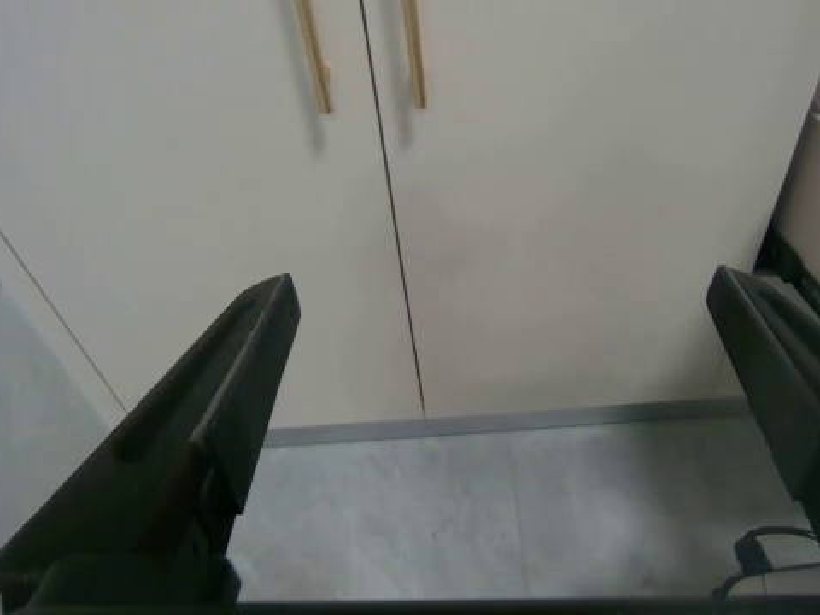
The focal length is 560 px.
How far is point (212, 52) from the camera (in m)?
0.442
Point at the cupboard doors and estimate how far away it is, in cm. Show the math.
Position in the image: (569, 204)
Endpoints: (397, 208), (771, 208)
Size in pixels = 771 − 397 = 374 px
Physical size ≈ 38.8 cm
Depth = focal length × physical size ÷ size in pixels = 560 × 38.8 ÷ 374 = 58.1 cm
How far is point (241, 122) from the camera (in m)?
0.481
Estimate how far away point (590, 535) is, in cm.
74.4
